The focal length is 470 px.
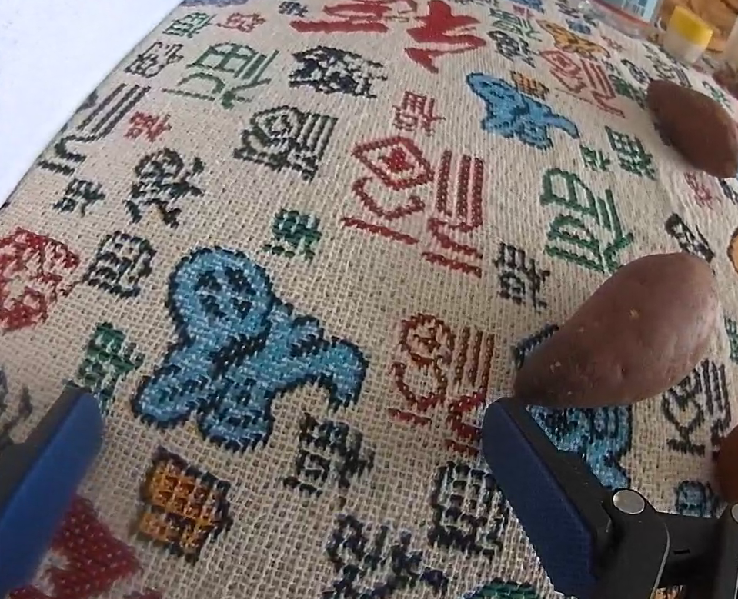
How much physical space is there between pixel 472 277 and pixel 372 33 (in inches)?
6.63

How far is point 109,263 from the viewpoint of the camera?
0.429 feet

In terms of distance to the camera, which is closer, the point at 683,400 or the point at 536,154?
the point at 683,400

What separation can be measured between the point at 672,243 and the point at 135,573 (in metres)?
0.229

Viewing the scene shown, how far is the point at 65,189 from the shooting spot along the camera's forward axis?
0.143m

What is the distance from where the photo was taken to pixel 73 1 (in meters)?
0.135

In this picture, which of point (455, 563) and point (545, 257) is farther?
point (545, 257)

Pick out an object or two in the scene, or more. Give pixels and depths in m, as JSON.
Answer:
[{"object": "patterned tablecloth", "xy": [296, 188], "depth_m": 0.160}, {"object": "brown sweet potato", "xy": [623, 334], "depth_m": 0.112}]

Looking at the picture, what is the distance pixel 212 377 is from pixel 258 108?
4.71 inches

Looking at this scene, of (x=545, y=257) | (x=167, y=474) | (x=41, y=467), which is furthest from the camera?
(x=545, y=257)

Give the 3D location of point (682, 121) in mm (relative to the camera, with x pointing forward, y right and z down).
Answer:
(223, 191, -98)

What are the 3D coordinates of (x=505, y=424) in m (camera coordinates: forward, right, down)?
(0.105, 0.032, 0.029)

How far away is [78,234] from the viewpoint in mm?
134

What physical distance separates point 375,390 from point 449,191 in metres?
0.085

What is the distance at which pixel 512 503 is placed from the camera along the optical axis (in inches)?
3.85

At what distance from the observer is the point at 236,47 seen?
0.695ft

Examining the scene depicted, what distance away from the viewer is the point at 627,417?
13.3 cm

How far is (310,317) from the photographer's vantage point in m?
0.133
